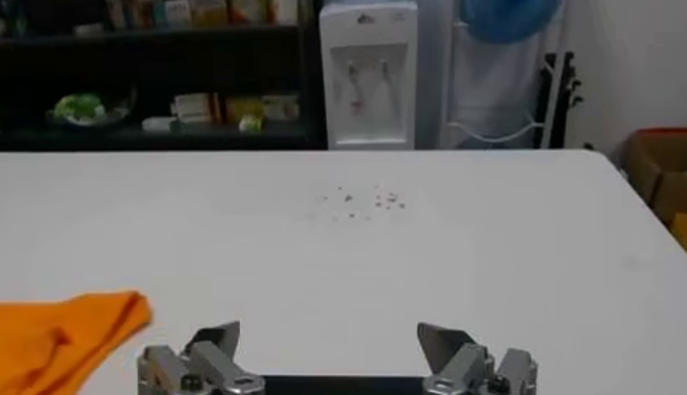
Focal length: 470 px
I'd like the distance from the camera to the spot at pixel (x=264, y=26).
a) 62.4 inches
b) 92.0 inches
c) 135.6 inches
a
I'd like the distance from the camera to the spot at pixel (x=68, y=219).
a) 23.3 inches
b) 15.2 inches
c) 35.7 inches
a
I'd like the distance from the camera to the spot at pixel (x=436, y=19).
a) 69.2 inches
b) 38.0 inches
a
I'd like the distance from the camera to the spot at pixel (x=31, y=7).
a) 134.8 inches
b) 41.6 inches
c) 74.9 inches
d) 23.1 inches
c
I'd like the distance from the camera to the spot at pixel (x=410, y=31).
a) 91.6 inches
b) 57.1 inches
b
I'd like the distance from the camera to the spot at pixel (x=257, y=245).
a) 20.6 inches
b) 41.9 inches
a
